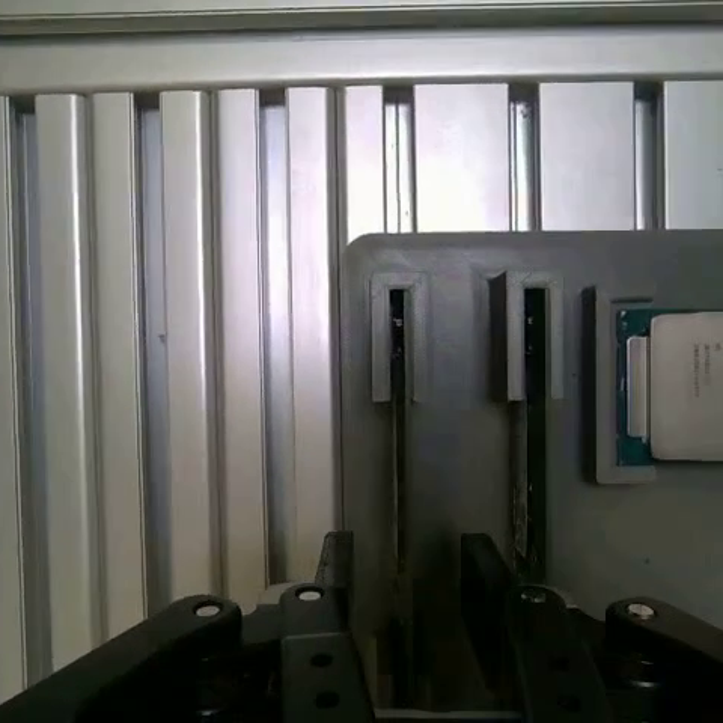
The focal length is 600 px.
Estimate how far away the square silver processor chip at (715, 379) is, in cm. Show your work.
Actual size ≈ 4.2 cm
Edge pixels: (715, 312), (715, 460)
Apparent size = 460 − 312 = 148 px
Distance = focal length × actual size ÷ apparent size = 600 × 4.2 ÷ 148 = 17.0 cm
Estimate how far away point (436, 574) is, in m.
0.181
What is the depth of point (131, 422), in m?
0.186
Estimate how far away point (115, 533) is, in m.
0.186
